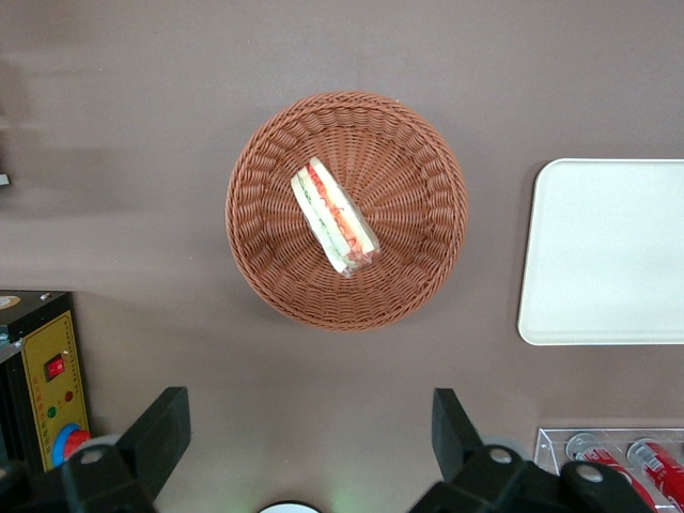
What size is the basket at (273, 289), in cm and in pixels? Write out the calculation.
Real size ≈ 29.2 cm
Opposite edges: (226, 211), (467, 211)
Size in the image = 467 - 226 = 241 px
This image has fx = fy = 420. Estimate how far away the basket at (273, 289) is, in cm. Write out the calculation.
Distance from the camera = focal length · real size / size in the image = 420 · 29.2 / 241 = 50.9 cm
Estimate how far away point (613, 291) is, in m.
0.591
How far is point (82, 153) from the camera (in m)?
0.532
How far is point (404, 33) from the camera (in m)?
0.501
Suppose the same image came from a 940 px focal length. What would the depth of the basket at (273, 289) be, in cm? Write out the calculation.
Distance from the camera = focal length · real size / size in the image = 940 · 29.2 / 241 = 113.9 cm
